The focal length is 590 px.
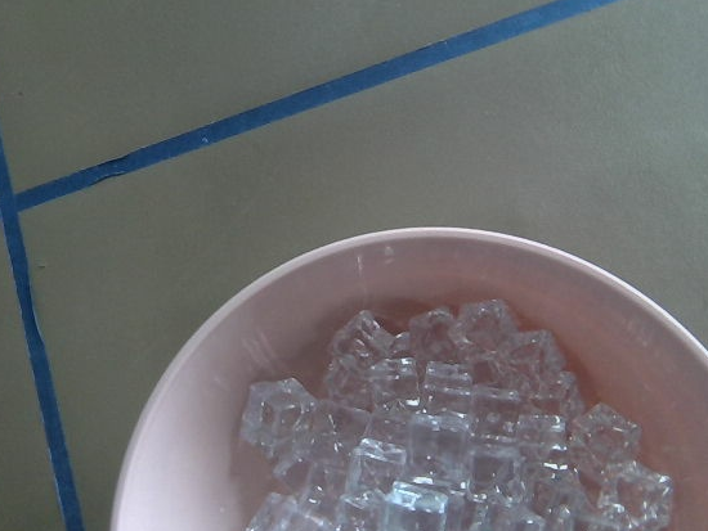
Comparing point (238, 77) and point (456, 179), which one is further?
point (238, 77)

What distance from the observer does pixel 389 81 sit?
0.295 m

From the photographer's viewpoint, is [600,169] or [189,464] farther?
[600,169]

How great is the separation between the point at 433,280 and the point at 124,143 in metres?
0.190

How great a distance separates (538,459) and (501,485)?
0.017 m

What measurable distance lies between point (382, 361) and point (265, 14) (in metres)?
0.190

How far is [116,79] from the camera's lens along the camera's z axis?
31.7 centimetres

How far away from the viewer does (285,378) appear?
0.807 feet

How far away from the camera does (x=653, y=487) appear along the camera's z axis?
21.3 centimetres

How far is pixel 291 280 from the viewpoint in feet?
0.635

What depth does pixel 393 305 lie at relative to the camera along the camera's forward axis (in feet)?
0.789

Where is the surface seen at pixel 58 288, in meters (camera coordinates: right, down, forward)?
(-0.154, 0.012, 0.310)

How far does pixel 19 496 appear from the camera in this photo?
30.0cm

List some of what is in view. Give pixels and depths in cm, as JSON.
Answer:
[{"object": "pink bowl", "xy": [200, 368], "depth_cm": 19.9}]

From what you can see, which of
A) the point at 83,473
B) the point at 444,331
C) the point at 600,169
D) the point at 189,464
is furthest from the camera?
the point at 83,473

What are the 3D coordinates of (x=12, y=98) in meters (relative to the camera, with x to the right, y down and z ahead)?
(-0.186, -0.091, 0.326)

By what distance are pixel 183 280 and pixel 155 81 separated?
0.350 feet

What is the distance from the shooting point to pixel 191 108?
30.9cm
